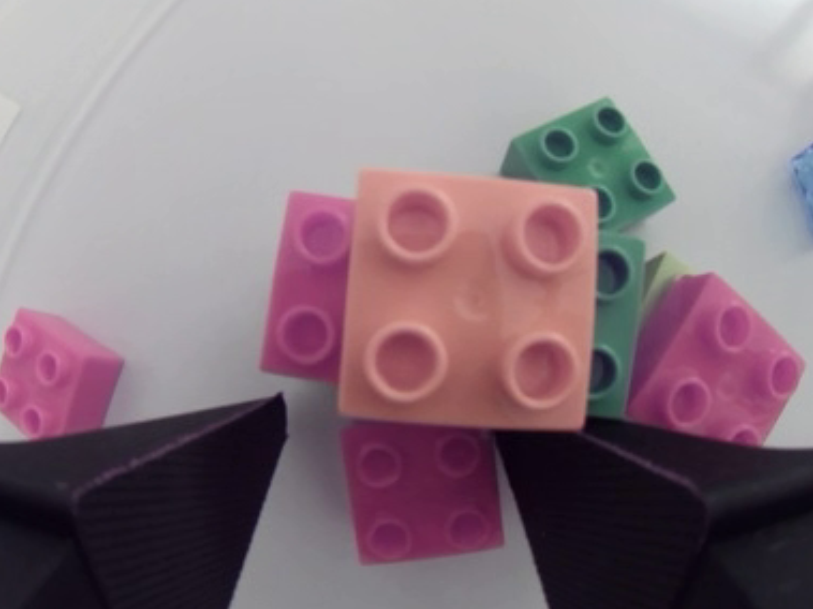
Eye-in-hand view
is the orange brick at (470, 299) thinner than 0.02m across
(yes/no)

no

how far away is the small pink brick at (52, 369) from the camera in this shot

0.104m

Which has the larger depth value, the orange brick at (470, 299) or the green brick at (595, 157)?

the green brick

